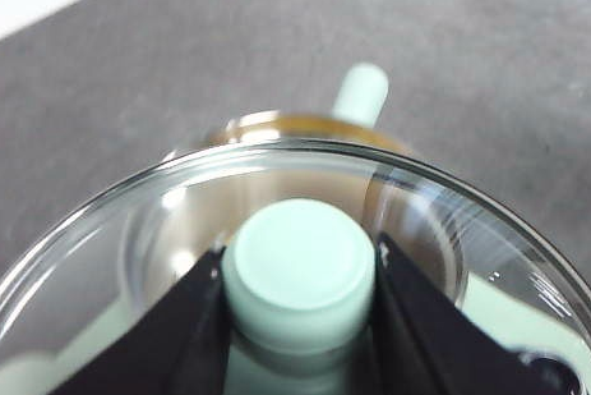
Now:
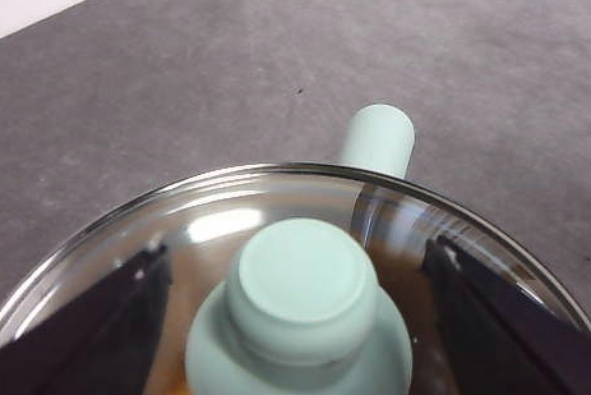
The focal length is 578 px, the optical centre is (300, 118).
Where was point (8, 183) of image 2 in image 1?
[97, 115]
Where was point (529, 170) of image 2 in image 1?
[496, 119]
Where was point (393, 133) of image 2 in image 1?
[372, 90]
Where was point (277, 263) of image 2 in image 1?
moved
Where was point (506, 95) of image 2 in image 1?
[489, 58]
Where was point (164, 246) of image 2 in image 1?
on the gripper
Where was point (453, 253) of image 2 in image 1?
on the gripper
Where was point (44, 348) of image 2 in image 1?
on the gripper
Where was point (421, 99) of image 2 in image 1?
[419, 59]
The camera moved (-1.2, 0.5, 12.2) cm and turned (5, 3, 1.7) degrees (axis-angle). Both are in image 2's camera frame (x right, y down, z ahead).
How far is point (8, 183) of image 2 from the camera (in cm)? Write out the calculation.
Same point in image 1: (97, 115)
Lens distortion: small
With the camera's turn undone = (97, 115) rotated by (-5, -3, -1.7) degrees = (62, 173)
Shift in x = 62 − 8 = 54 px
Pixels from centre = 62 − 300 = -238 px
Depth = (focal length × move right − pixels from centre × move ahead) / shift = (578 × (-1.2) − (-238) × 12.2) / 54 = (-693.6 − (-2903.6)) / 54 = 2210 / 54 = 40.9 cm
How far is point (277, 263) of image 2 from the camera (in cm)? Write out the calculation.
Same point in image 1: it moved, so can't triangulate
Depth by eye ≈ 11.6 cm
